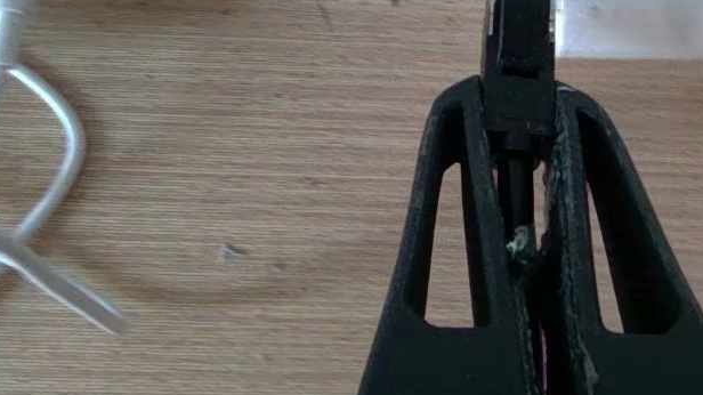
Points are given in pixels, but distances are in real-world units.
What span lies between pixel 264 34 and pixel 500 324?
11.3cm

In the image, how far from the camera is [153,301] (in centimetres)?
16.7

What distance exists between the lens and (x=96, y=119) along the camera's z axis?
17.6cm

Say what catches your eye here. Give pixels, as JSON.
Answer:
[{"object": "ethernet cable", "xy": [517, 15]}]

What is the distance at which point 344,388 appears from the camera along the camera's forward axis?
0.159 meters

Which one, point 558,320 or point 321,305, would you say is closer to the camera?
point 558,320

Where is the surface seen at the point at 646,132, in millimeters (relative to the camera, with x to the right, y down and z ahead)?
(69, -15, 164)

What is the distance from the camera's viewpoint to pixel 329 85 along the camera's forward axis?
0.173m

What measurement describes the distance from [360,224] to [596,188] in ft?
0.229

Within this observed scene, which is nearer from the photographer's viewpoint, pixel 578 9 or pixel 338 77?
pixel 578 9

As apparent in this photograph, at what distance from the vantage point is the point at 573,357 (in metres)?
0.079

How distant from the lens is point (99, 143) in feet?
0.574

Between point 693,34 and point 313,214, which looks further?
point 313,214

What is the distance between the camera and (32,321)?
0.552ft

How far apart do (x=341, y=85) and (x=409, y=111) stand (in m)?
0.017

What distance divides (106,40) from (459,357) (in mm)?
132

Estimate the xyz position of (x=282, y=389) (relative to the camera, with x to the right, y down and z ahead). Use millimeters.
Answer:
(-13, 40, 160)

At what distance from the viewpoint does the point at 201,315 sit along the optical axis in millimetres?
165
